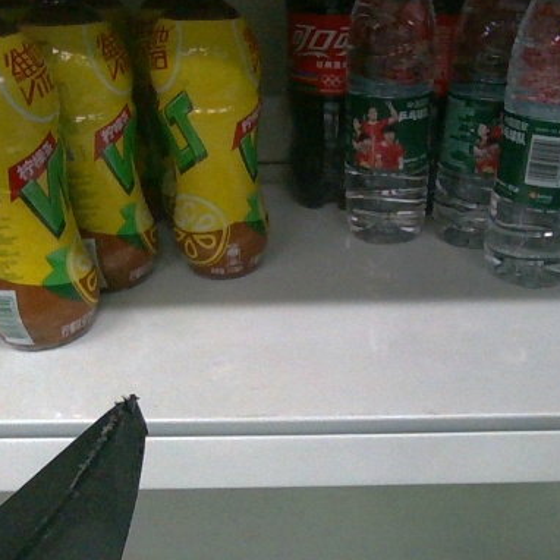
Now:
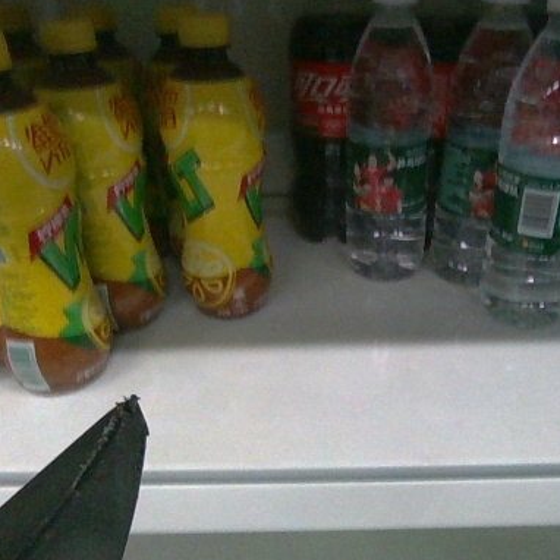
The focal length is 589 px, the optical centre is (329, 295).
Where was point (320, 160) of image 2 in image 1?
[318, 120]
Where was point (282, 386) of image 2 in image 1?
[278, 342]
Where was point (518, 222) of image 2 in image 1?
[525, 171]
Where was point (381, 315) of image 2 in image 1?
[382, 276]
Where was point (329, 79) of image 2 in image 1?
[327, 32]
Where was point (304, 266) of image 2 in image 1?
[301, 229]
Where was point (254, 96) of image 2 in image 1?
[249, 37]
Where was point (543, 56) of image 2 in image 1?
out of view
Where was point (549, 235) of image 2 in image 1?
[557, 184]
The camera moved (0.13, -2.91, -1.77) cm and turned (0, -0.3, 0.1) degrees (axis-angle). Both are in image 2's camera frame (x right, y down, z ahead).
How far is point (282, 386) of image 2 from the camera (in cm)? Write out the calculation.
Same point in image 1: (278, 342)
Lens distortion: small
Without the rotation = (278, 342) rotated by (0, 0.3, -0.1) degrees = (281, 342)
Disparity in y = 342 − 386 = -44 px
Pixels from centre = 342 − 295 = 47 px
Depth = (focal length × move down − pixels from centre × move ahead) ÷ disparity = (589 × (-2.91) − 47 × (-1.77)) ÷ (-44) = (-1713.99 − (-83.19)) ÷ (-44) = -1630.8 ÷ (-44) = 37.1 cm
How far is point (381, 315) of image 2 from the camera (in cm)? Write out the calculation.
Same point in image 1: (382, 276)
Lens distortion: small
Without the rotation = (382, 276) rotated by (0, 0.3, -0.1) degrees = (385, 276)
Disparity in y = 276 − 315 = -39 px
Pixels from centre = 276 − 295 = -19 px
Depth = (focal length × move down − pixels from centre × move ahead) ÷ disparity = (589 × (-2.91) − (-19) × (-1.77)) ÷ (-39) = (-1713.99 − 33.63) ÷ (-39) = -1747.62 ÷ (-39) = 44.8 cm
